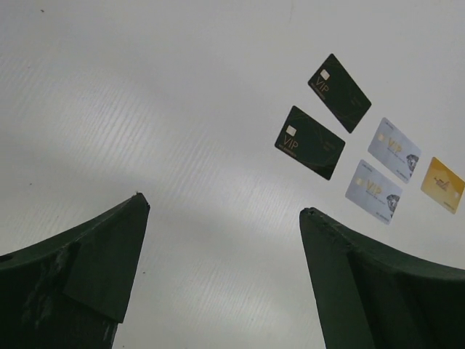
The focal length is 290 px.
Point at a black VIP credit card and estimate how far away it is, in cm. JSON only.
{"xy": [304, 138], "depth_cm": 32.7}
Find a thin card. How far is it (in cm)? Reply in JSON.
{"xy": [372, 190], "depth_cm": 36.5}
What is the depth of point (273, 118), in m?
0.312
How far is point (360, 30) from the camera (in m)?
0.352
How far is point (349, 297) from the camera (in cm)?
8.6
